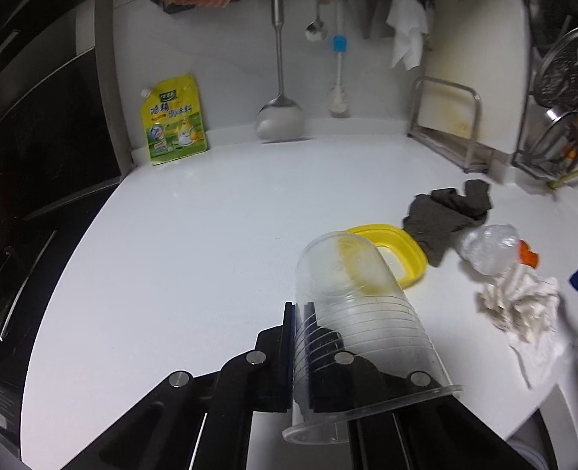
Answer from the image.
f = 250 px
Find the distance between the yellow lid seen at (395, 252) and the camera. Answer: Approx. 21.6cm
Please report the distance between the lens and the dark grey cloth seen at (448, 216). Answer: Approx. 18.9cm
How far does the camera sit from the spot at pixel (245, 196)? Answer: Approx. 31.8cm
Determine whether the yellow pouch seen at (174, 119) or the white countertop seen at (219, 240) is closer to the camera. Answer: The white countertop
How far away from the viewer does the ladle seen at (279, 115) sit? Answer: Approx. 42.7cm
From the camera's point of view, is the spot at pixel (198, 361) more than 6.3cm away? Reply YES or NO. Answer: YES
